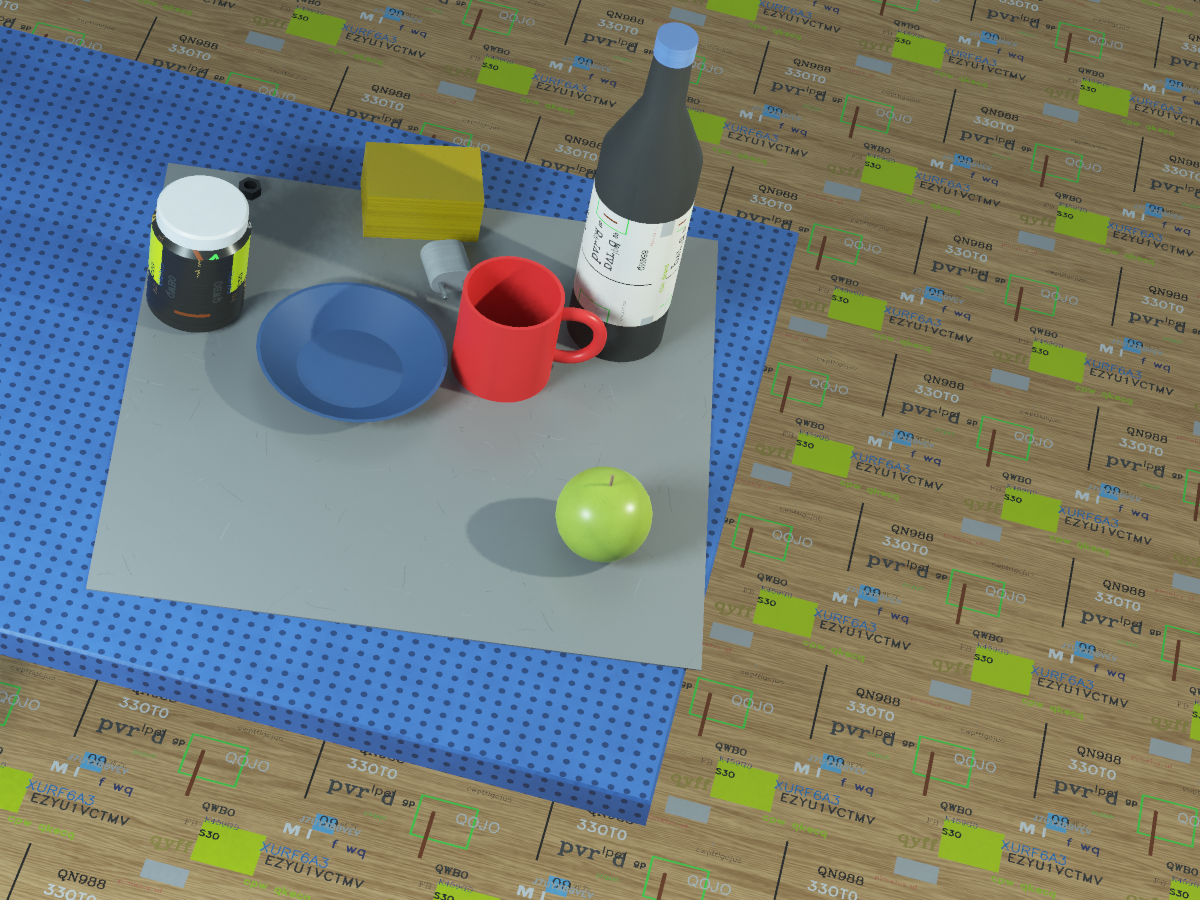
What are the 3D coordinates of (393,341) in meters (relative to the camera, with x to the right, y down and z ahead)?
(-0.157, -0.083, 2.693)

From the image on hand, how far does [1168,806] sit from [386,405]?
1.15 meters

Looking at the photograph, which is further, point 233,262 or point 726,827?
point 726,827

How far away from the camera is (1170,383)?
385.1cm

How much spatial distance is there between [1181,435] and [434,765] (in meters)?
1.54

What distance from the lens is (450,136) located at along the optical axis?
3943mm

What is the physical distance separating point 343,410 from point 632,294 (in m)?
0.23

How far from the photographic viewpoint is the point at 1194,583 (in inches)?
144.10

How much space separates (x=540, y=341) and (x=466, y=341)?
0.06m

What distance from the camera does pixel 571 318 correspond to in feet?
8.70

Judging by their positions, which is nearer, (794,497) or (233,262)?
(233,262)

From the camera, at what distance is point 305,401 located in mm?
2626

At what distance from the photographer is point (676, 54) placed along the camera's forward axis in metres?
2.52

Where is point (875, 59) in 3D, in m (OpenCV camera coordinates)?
(0.322, -0.457, 4.137)

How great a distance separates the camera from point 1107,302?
392.1cm

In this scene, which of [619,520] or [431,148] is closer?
[619,520]

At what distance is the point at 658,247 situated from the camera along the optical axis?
2.63m
